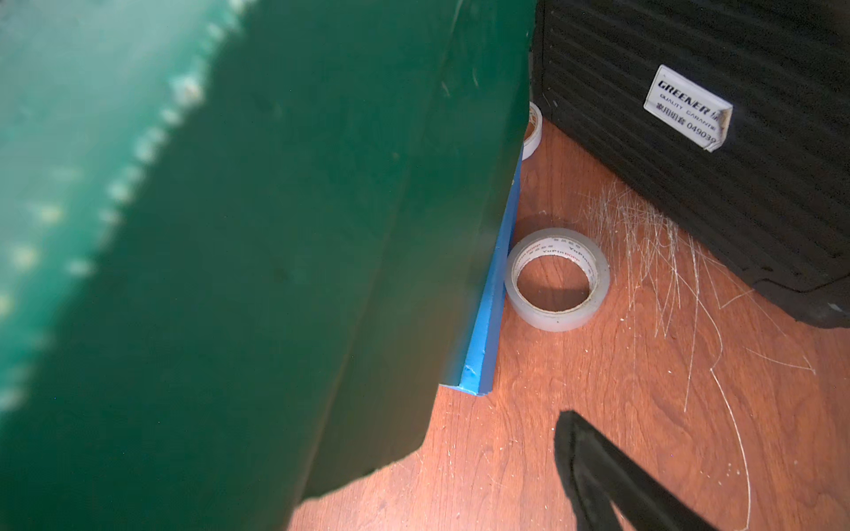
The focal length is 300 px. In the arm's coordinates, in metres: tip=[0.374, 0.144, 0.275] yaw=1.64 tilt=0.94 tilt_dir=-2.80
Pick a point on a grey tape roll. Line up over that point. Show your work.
Grey tape roll: at (562, 242)
Spot straight below the gripper: (497, 417)
Error right in the image ≈ 0.089 m
Error up in the image ≈ 0.161 m
Image right, in the arm's axes = (cos(yaw), sin(yaw)) = (cos(1.64), sin(1.64)) = (-0.069, 0.998)
Image up, in the arm's axes = (-sin(yaw), cos(yaw)) = (-0.998, -0.069)
Move = error right · image right + error up · image up = 0.089 · (-0.069, 0.998) + 0.161 · (-0.998, -0.069) = (-0.167, 0.078) m
New position = tip + move = (0.374, 0.144) + (-0.167, 0.078) = (0.207, 0.222) m
Distance to move = √((-0.167)² + 0.078²) = 0.184 m
Lined up before the move (within 0.02 m)? 0.184 ≥ 0.02, so no
